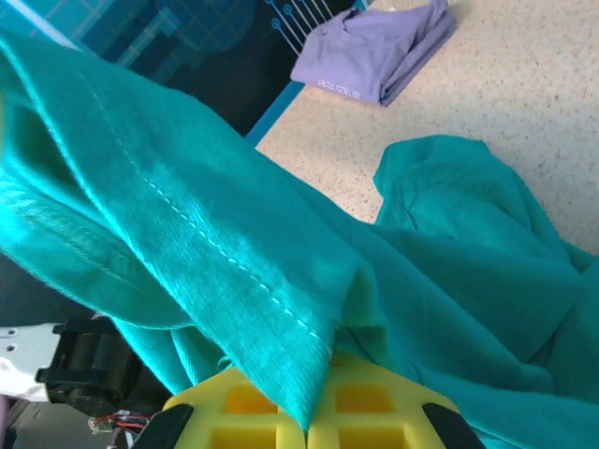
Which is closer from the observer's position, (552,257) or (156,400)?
(552,257)

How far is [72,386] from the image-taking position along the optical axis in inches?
13.44

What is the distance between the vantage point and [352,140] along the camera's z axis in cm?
51.2

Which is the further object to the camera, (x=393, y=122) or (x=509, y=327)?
(x=393, y=122)

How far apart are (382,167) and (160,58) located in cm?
43.3

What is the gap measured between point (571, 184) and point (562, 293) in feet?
0.383

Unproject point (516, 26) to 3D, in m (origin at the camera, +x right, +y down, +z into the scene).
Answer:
(0.263, -0.246, 0.442)

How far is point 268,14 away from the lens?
677mm

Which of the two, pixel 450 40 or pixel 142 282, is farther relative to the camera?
pixel 450 40

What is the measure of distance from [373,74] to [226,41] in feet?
1.000

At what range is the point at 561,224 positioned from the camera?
295 mm

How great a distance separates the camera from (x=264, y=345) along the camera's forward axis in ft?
0.216

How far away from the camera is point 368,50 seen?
53.9 cm

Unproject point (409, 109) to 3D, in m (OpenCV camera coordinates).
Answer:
(0.142, -0.154, 0.476)

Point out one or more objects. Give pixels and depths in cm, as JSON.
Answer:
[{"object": "lavender shirt", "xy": [374, 56], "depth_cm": 52.2}]

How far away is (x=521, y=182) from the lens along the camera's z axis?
0.318 meters

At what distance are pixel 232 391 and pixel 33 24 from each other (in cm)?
64.7

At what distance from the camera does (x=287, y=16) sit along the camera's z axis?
699 millimetres
